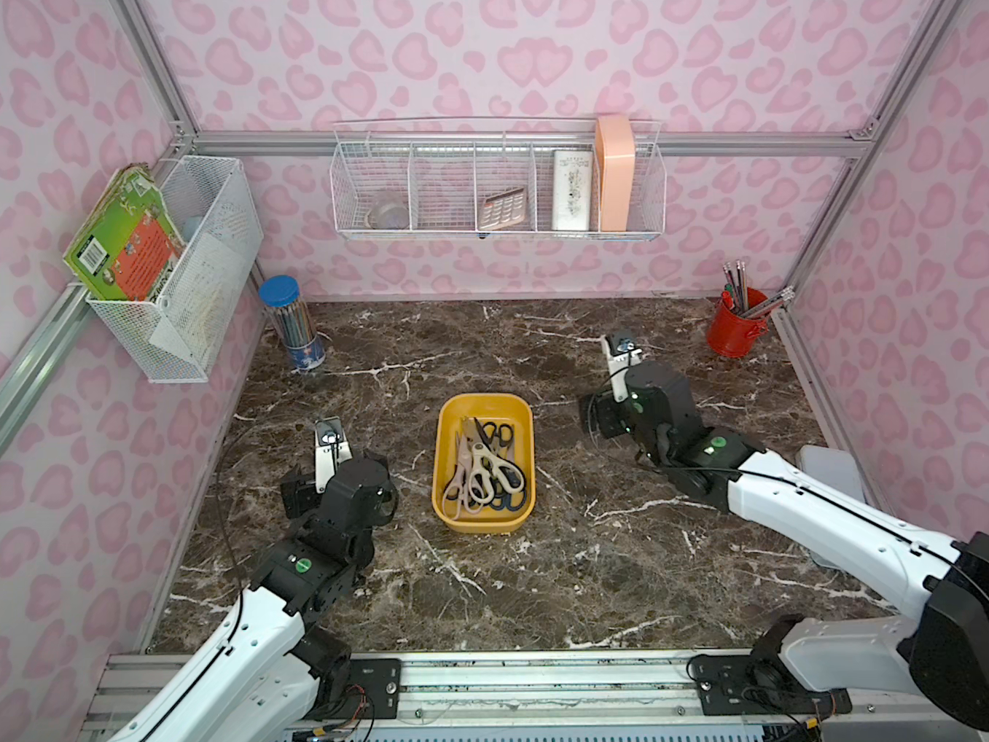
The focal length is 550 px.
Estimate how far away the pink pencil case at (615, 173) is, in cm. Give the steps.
Edges: (615, 114), (615, 232)
True span ≈ 18.6 cm
Apparent span = 232 - 114 = 118 px
Distance from the camera = focal length × true span / apparent span = 550 × 18.6 / 118 = 86.7 cm
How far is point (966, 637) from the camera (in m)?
0.394
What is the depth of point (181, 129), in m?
0.922
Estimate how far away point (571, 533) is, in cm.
89.1
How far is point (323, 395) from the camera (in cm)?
107.7
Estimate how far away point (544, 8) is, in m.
0.834
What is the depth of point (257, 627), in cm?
51.0
